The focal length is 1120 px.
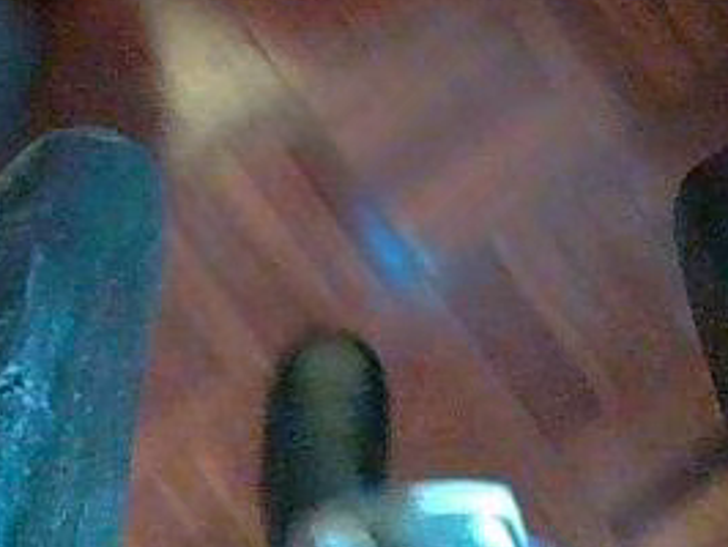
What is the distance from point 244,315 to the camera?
2.130ft

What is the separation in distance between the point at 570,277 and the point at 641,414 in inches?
3.57

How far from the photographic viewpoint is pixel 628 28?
2.111 ft

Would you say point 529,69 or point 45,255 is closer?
point 45,255

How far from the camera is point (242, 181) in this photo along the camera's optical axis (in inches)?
25.28

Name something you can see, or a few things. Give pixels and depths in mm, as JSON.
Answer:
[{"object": "wood floor", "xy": [395, 157], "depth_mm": 644}]

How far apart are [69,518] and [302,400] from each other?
56.5 centimetres

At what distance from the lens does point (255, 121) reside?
0.639 metres

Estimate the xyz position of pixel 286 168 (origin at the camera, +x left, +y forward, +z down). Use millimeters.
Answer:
(47, 643, -63)

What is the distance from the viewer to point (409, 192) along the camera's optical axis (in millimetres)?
647

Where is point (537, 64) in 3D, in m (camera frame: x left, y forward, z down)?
(-0.101, 0.643, -0.124)

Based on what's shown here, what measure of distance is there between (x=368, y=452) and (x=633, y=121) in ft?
0.802

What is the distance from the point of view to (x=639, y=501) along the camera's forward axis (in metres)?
0.668

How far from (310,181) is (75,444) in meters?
0.579

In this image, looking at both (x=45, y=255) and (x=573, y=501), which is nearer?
(x=45, y=255)

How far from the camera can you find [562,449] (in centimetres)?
66.5

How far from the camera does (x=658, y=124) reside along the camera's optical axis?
649 millimetres
